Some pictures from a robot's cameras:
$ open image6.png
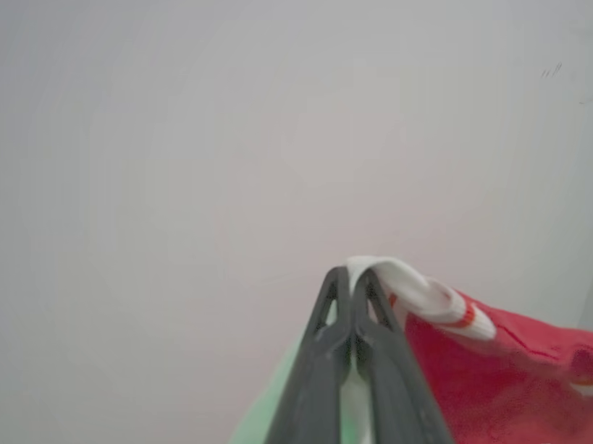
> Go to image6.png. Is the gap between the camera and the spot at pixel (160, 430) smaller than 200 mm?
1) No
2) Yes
1
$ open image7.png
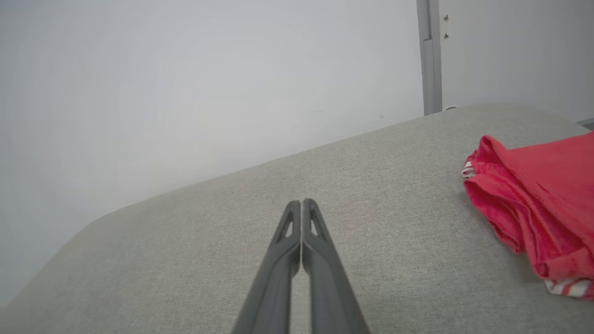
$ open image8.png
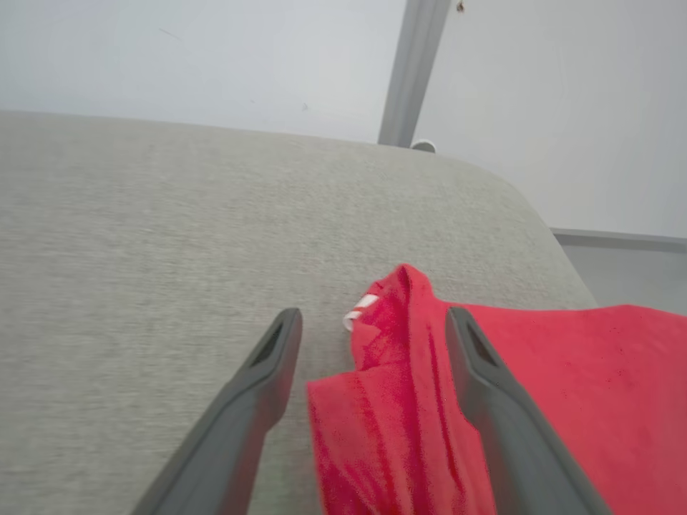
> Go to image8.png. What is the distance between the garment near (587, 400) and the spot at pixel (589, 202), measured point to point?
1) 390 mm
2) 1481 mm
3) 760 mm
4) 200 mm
3
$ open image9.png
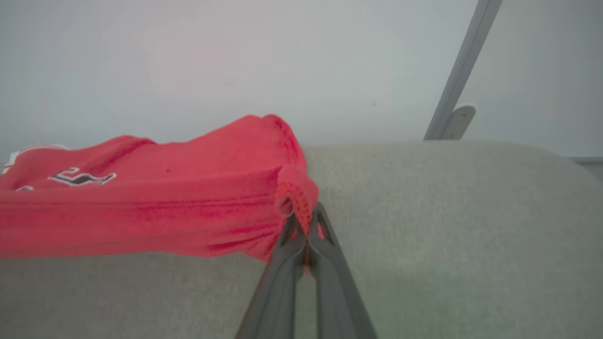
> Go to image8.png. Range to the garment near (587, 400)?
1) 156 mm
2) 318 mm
1
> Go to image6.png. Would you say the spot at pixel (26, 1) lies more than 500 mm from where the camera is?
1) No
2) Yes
1
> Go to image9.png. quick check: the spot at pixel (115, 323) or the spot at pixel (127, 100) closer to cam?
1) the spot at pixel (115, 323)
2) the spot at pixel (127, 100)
1
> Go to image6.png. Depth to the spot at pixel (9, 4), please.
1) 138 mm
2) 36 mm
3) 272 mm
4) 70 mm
3
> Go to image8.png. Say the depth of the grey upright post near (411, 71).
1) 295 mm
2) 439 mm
2
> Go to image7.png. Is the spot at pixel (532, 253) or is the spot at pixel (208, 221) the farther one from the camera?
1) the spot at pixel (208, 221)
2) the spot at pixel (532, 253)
1
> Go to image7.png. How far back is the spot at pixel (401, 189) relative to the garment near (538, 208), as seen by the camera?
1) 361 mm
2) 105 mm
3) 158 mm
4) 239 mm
2
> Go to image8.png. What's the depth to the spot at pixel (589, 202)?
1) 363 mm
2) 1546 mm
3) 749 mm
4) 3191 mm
3
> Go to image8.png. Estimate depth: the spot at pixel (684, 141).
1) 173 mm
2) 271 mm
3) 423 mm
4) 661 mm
4
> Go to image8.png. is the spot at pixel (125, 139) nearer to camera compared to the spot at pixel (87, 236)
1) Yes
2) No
2
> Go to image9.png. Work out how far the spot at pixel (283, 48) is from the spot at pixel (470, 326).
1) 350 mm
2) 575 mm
1
